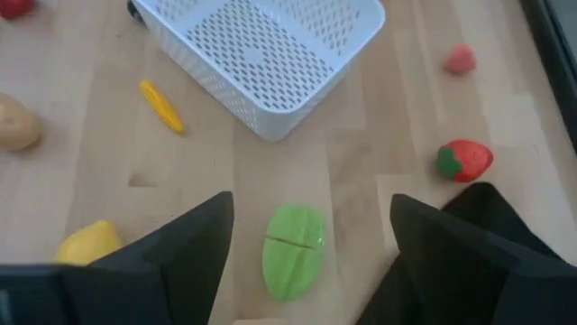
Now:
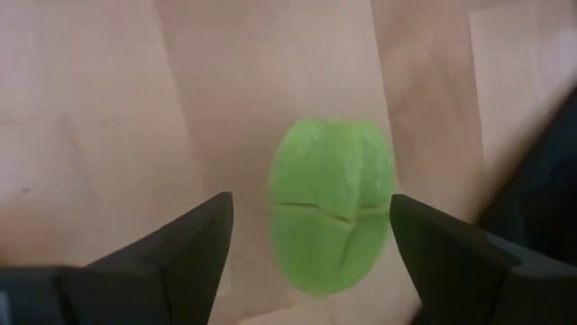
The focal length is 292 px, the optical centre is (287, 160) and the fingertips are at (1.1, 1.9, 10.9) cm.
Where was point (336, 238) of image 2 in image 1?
[292, 255]
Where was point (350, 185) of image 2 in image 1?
[300, 230]
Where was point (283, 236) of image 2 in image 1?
[266, 255]
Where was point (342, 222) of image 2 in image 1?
[294, 246]
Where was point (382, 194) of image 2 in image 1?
[321, 245]
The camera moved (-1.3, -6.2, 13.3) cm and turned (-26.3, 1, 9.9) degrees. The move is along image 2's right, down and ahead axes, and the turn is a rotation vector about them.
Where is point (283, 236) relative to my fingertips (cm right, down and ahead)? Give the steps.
In image 1: (266, 255)
Lens distortion: small
Corrected for the turn = (266, 255) rotated by (26.3, -1, -9.9) degrees = (266, 121)
Parallax in y = 121 - 236 = -115 px
Pixels from centre = 121 - 160 = -39 px
Depth = (focal length · move down - pixels from centre · move ahead) / parallax = (292 · (-6.2) - (-39) · 13.3) / (-115) = (-1810.4 - (-518.7)) / (-115) = -1291.7 / (-115) = 11.2 cm
Right of the camera = (x - centre x) · depth / focal length = (283 - 287) · 11.2 / 292 = -0.2 cm
Down from the camera = (y - centre y) · depth / focal length = (236 - 160) · 11.2 / 292 = 2.9 cm
Offset = (right, down, depth) - fingertips = (-0.2, 2.9, 11.2) - (1.1, 1.9, 10.9) = (-1.3, 1.0, 0.3) cm
If I closed now, would that point be between the fingertips? maybe
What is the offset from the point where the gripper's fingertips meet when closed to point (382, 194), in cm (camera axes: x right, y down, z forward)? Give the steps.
In image 1: (321, 245)
Lens distortion: small
Corrected for the turn = (321, 245) rotated by (26.3, -1, -9.9) degrees = (317, 102)
Parallax in y = 102 - 194 = -92 px
Pixels from centre = 102 - 160 = -58 px
Depth = (focal length · move down - pixels from centre · move ahead) / parallax = (292 · (-6.2) - (-58) · 13.3) / (-92) = (-1810.4 - (-771.4)) / (-92) = -1039 / (-92) = 11.3 cm
Right of the camera = (x - centre x) · depth / focal length = (382 - 287) · 11.3 / 292 = 3.7 cm
Down from the camera = (y - centre y) · depth / focal length = (194 - 160) · 11.3 / 292 = 1.3 cm
Offset = (right, down, depth) - fingertips = (3.7, 1.3, 11.3) - (1.1, 1.9, 10.9) = (2.6, -0.6, 0.4) cm
If I closed now, would that point be between the fingertips? maybe
